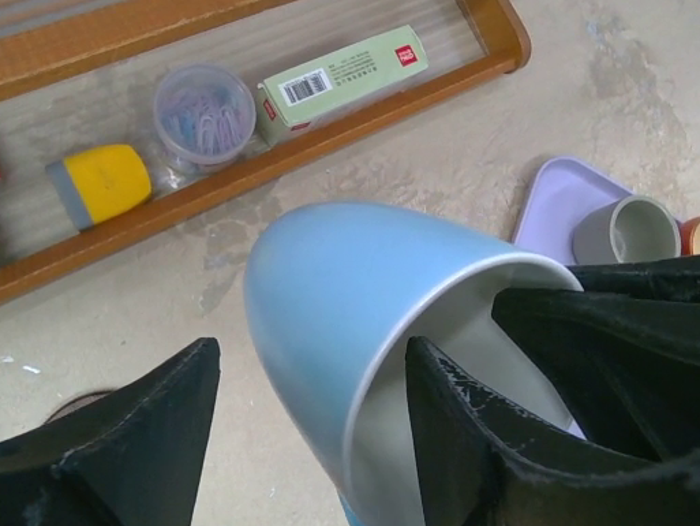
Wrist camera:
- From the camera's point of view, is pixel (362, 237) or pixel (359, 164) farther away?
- pixel (359, 164)
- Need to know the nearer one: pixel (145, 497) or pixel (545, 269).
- pixel (145, 497)
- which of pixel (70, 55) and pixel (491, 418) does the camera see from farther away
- pixel (70, 55)
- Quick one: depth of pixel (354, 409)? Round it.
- 11 centimetres
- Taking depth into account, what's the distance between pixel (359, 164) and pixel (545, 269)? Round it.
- 28 centimetres
